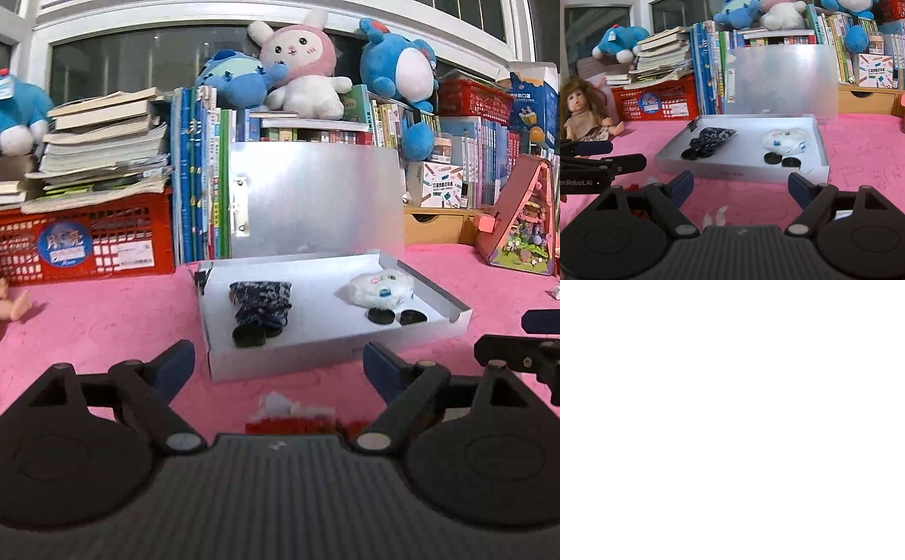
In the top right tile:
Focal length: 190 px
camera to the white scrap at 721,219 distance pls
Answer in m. 0.239 m from the camera.
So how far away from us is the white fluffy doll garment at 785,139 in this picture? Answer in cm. Estimated at 33.4 cm.
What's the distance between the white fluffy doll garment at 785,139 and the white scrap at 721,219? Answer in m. ~0.179 m
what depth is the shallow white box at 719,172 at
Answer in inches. 12.0 in from the camera.
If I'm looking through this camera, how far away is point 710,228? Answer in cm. Close to 5.9 cm.
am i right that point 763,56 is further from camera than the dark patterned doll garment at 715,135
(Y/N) Y
